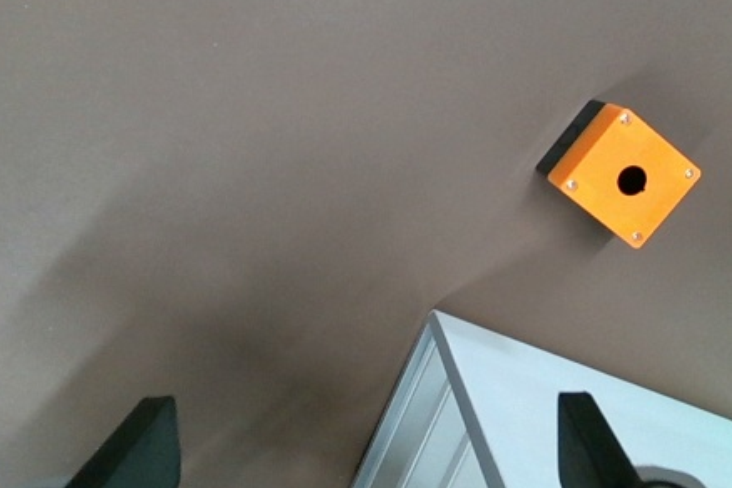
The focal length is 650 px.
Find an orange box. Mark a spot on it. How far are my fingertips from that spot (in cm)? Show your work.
Where the fingertips would meet: at (366, 407), depth ≈ 16.4 cm
Orange box: at (624, 172), depth ≈ 45.8 cm
Forward = object depth - fingertip depth = 45.8 - 16.4 = 29.4 cm
Right of the fingertips ≈ 16.3 cm
Down from the fingertips ≈ -5.9 cm
Distance = √(forward² + right² + down²) = √(29.4² + 16.3² + (-5.9)²) = 34.1 cm
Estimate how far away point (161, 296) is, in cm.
50.0
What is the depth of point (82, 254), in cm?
48.7
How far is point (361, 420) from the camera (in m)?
0.54
